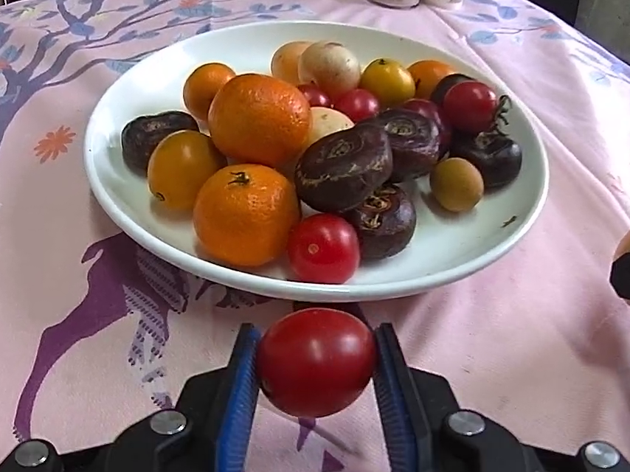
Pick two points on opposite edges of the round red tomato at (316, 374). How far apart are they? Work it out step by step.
Actual span ≈ 2.8 cm
Endpoints: (316, 307), (316, 418)
Span in pixels = 418 - 307 = 111 px
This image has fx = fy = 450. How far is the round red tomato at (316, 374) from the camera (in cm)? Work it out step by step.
Depth = focal length × actual span / span in pixels = 450 × 2.8 / 111 = 11.4 cm
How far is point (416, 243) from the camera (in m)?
0.210
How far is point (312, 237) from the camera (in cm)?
16.9
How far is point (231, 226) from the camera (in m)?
0.171
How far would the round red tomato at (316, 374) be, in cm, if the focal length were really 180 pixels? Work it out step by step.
Depth = focal length × actual span / span in pixels = 180 × 2.8 / 111 = 4.5 cm
